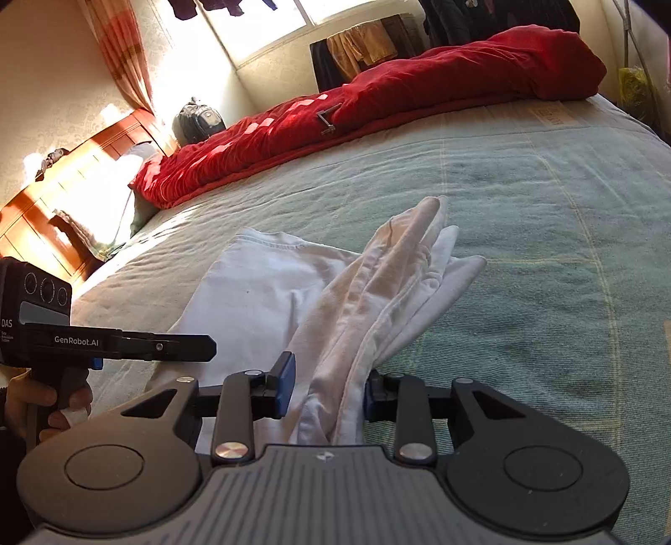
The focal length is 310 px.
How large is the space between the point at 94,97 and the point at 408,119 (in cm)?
172.3

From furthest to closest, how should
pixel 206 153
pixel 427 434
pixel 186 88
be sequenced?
pixel 186 88, pixel 206 153, pixel 427 434

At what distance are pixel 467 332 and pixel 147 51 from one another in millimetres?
2446

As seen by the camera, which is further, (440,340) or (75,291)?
(75,291)

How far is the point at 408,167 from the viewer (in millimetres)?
462

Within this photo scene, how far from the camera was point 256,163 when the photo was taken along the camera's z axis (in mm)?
906

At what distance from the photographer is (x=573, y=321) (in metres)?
0.177

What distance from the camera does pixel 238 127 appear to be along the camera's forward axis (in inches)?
46.72

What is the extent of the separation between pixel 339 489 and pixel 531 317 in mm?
219

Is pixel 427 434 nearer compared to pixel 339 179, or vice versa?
pixel 427 434

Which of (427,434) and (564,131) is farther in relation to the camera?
(564,131)

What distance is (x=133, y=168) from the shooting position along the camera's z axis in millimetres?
1244

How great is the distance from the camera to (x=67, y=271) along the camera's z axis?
1034 mm

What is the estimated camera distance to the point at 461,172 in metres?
0.386

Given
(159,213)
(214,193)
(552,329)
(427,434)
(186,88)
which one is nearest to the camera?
(427,434)

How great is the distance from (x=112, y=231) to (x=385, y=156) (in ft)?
3.949

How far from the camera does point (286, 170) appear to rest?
0.763 meters

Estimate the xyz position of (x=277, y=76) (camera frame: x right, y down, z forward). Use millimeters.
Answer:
(-404, -1790, 2175)

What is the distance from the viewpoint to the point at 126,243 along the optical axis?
117.3 centimetres

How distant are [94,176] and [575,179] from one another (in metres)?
1.747

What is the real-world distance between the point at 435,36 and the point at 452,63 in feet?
2.786

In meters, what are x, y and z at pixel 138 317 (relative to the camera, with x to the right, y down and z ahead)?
(-0.342, 0.053, 0.495)

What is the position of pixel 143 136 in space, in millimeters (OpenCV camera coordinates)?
(-1045, -873, 1409)
